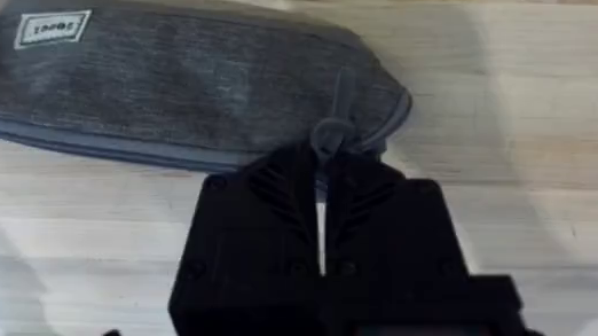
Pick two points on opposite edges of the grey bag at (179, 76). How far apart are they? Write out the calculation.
True size ≈ 8.8 cm
Endpoints: (169, 165), (187, 8)
Apparent size = √((187 − 169)² + (165 − 8)²) = 158 px
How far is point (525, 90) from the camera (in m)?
0.270
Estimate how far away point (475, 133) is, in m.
0.288
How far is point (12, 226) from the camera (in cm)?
34.2
